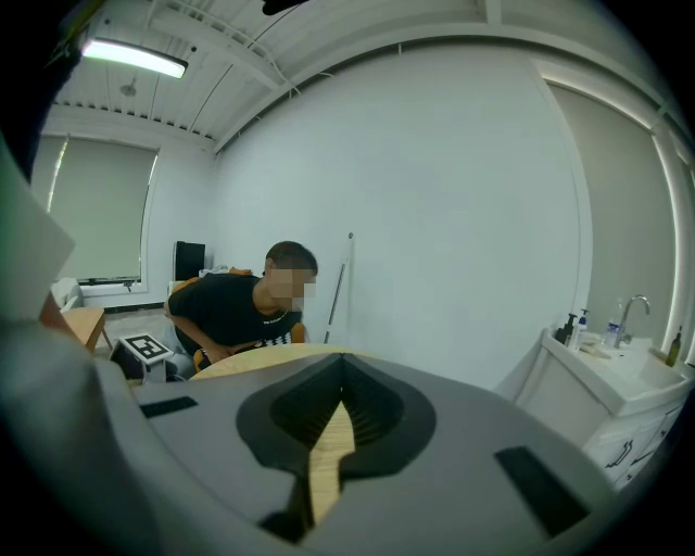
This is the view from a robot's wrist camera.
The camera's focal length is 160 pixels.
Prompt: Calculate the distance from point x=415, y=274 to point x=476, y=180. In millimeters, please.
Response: Around 500 millimeters.

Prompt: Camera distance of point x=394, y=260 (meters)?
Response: Around 0.747 meters.

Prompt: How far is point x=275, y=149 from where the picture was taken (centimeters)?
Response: Around 118.8 centimeters.

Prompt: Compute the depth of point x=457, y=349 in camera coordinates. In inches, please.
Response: Around 24.0 inches.

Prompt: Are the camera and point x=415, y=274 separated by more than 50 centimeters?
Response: Yep.

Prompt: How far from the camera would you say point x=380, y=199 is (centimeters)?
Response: Around 76.5 centimeters.

